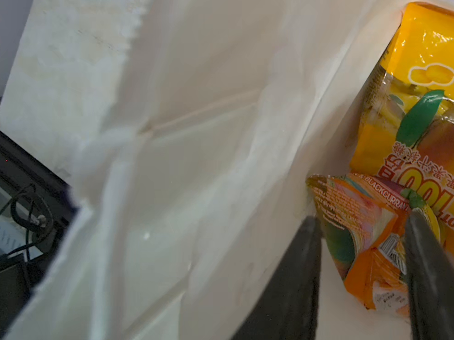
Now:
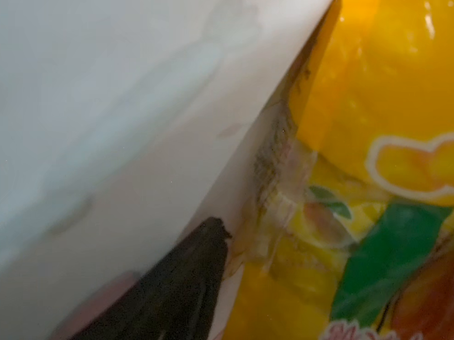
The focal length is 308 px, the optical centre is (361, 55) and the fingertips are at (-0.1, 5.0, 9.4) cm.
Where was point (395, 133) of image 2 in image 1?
[416, 65]
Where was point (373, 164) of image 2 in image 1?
[409, 76]
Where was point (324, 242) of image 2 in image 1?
[393, 115]
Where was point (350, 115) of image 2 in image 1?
[402, 61]
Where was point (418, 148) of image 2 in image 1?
[422, 69]
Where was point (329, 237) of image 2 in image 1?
[395, 113]
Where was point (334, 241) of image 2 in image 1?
[397, 114]
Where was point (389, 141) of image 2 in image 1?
[414, 68]
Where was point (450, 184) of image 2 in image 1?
[434, 80]
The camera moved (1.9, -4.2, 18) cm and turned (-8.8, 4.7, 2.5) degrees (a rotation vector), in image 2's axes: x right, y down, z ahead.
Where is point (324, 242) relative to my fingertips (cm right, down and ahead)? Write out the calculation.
Same point in image 1: (393, 115)
Lens distortion: small
Corrected for the turn = (393, 115) rotated by (8.8, -4.7, -2.5) degrees = (369, 66)
Disparity in y = 66 - 242 = -176 px
Pixels from centre = 66 - 55 = 11 px
Depth = (focal length × move down - pixels from centre × move ahead) / disparity = (308 × (-4.2) - 11 × 18) / (-176) = (-1293.6 - 198) / (-176) = -1491.6 / (-176) = 8.5 cm
Right of the camera ≈ -1.0 cm
Down from the camera ≈ 4.8 cm
From the fingertips = (right, down, depth) - fingertips = (-1.0, 4.8, 8.5) - (-0.1, 5.0, 9.4) = (-0.9, -0.2, -0.9) cm
Would the fingertips close on that exact spot? yes
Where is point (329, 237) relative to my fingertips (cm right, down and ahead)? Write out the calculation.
Same point in image 1: (395, 113)
Lens distortion: small
Corrected for the turn = (395, 113) rotated by (8.8, -4.7, -2.5) degrees = (371, 64)
Disparity in y = 64 - 237 = -173 px
Pixels from centre = 64 - 55 = 9 px
Depth = (focal length × move down - pixels from centre × move ahead) / disparity = (308 × (-4.2) - 9 × 18) / (-173) = (-1293.6 - 162) / (-173) = -1455.6 / (-173) = 8.4 cm
Right of the camera ≈ -0.9 cm
Down from the camera ≈ 4.7 cm
From the fingertips = (right, down, depth) - fingertips = (-0.9, 4.7, 8.4) - (-0.1, 5.0, 9.4) = (-0.8, -0.3, -1.0) cm
Would the fingertips close on that exact spot? yes
